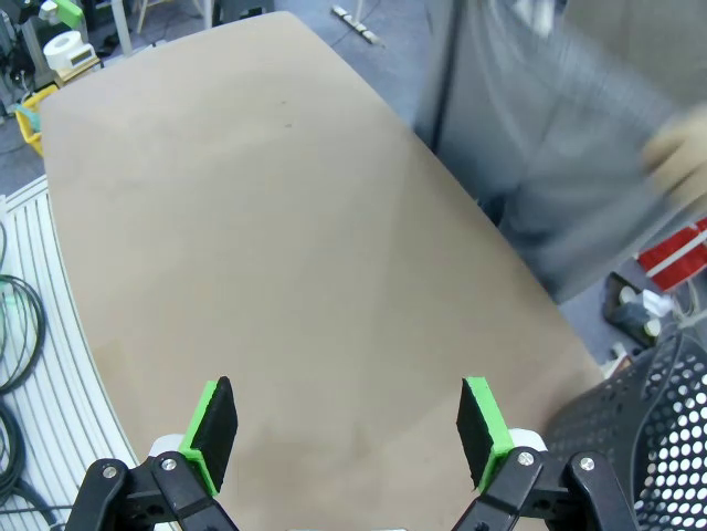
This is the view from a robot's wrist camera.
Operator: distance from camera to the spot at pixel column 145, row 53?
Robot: 0.652 m
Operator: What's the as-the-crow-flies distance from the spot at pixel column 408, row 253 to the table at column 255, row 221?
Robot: 0.212 m
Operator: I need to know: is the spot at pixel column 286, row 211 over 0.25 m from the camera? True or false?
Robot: true
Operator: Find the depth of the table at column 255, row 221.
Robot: 0.531 m
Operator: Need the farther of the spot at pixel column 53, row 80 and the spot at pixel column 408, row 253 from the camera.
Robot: the spot at pixel column 53, row 80
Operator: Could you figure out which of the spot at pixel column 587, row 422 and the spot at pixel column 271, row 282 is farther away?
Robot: the spot at pixel column 271, row 282
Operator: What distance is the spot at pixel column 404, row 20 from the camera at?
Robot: 2.267 m
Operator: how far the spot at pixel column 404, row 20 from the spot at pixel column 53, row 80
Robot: 2.174 m
